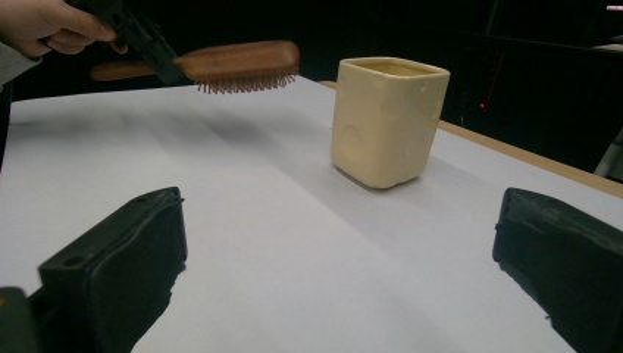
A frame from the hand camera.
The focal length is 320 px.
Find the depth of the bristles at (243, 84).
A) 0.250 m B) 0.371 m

B

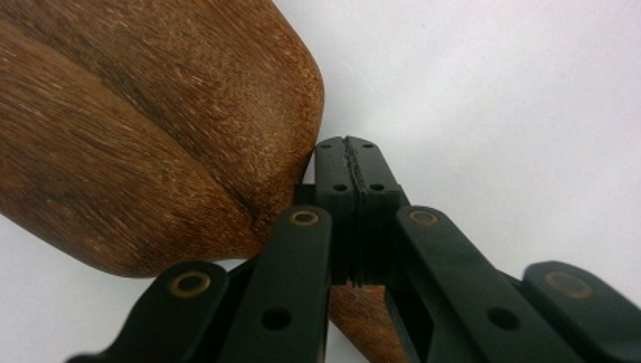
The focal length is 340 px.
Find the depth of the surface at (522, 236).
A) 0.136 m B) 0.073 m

A

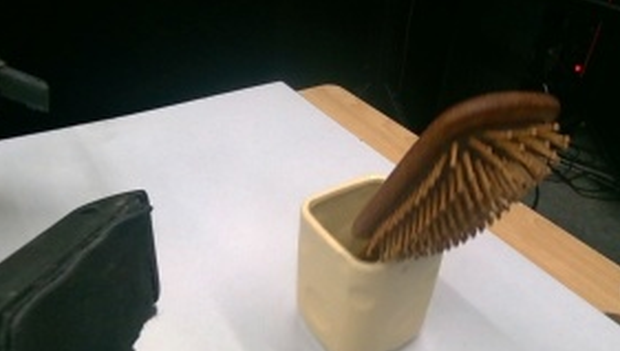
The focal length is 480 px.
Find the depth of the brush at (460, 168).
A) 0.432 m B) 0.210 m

B

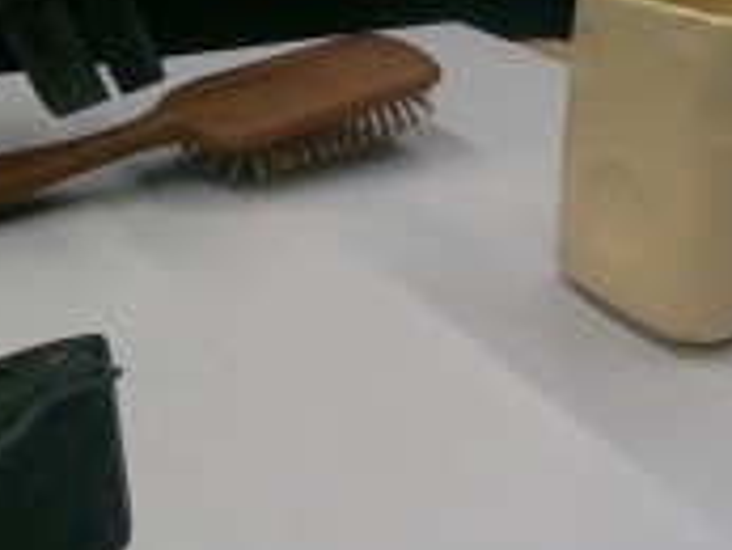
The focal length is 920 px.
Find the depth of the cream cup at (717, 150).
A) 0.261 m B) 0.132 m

A

